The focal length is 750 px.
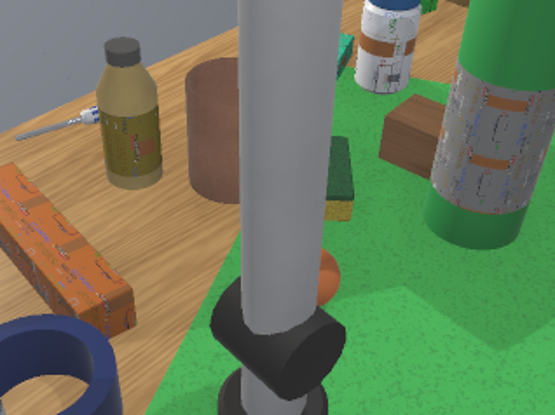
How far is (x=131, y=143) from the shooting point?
0.675m

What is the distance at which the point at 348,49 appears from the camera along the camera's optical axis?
0.903 meters

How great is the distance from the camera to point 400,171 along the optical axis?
74.8cm

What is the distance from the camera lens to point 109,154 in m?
0.690

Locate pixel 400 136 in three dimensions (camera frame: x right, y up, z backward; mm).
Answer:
(118, 67, -736)

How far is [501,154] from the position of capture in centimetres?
59.9

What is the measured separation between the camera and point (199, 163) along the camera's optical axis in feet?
2.233

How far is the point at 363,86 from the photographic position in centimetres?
86.3

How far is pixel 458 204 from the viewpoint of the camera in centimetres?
64.0

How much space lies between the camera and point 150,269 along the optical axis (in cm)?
62.1

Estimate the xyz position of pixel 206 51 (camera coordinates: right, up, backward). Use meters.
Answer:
(-0.086, 0.189, -0.932)

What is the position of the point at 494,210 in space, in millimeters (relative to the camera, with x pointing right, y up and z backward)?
(181, -3, -632)
